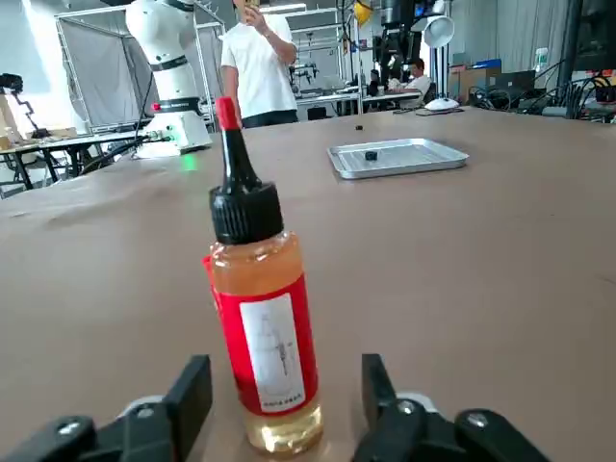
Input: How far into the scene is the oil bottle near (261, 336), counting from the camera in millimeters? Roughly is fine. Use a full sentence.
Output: The scene depth at the oil bottle near (261, 336) is 121 millimeters.
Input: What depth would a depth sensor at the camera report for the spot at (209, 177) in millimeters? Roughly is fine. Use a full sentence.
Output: By my estimate, the spot at (209, 177) is 689 millimeters from the camera.
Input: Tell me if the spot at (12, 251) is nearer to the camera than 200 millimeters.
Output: no
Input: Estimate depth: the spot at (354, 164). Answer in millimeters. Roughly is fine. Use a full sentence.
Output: Measured from the camera, the spot at (354, 164) is 638 millimeters away.
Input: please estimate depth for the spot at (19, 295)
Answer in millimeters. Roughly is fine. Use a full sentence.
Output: The z-distance from the camera to the spot at (19, 295) is 300 millimeters.
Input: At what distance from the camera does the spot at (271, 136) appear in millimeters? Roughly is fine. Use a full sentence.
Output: The scene depth at the spot at (271, 136) is 1241 millimeters.
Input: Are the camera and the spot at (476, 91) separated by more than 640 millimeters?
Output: yes
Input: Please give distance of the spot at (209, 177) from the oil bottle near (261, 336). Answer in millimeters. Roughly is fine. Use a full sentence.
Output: Measured in 3D, the distance from the spot at (209, 177) to the oil bottle near (261, 336) is 608 millimeters.
